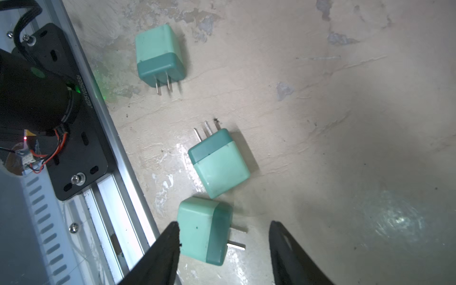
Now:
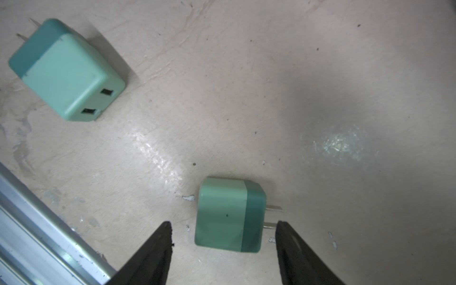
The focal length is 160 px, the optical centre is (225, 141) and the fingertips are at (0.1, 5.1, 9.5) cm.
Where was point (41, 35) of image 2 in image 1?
[215, 139]
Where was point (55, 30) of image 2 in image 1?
[225, 138]
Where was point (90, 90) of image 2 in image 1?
[236, 184]
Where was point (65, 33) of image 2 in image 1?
[231, 141]
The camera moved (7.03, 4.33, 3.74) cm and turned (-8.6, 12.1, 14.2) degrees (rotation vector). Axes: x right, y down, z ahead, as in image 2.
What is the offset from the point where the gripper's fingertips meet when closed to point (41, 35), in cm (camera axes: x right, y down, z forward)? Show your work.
In image 1: (215, 139)
Lens distortion: small
With the camera's turn undone = (215, 139) rotated by (8.6, -12.1, -14.2) degrees = (177, 121)
Disparity in x = 177 − 41 = 136 px
Pixels from centre = 177 − 225 = -48 px
Depth = (focal length × move right − pixels from centre × move ahead) ÷ disparity = (160 × 7.03 − (-48) × 3.74) ÷ 136 = (1124.8 − (-179.52)) ÷ 136 = 1304.32 ÷ 136 = 9.6 cm
Right of the camera ≈ -11.0 cm
Down from the camera ≈ -5.9 cm
Offset = (right, down, depth) − fingertips = (-11.0, -5.9, 9.6) − (0.1, 5.1, 9.5) = (-11.1, -11.0, 0.1) cm
If I closed now, would that point be between the fingertips? no
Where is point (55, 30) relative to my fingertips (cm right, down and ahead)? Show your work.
In image 1: (225, 138)
Lens distortion: small
With the camera's turn undone = (225, 138) rotated by (8.6, -12.1, -14.2) degrees = (187, 118)
Disparity in x = 187 − 55 = 132 px
Pixels from centre = 187 − 225 = -38 px
Depth = (focal length × move right − pixels from centre × move ahead) ÷ disparity = (160 × 7.03 − (-38) × 3.74) ÷ 132 = (1124.8 − (-142.12)) ÷ 132 = 1266.92 ÷ 132 = 9.6 cm
Right of the camera ≈ -10.2 cm
Down from the camera ≈ -6.1 cm
Offset = (right, down, depth) − fingertips = (-10.2, -6.1, 9.6) − (0.1, 5.1, 9.5) = (-10.3, -11.2, 0.1) cm
If I closed now, would that point be between the fingertips? no
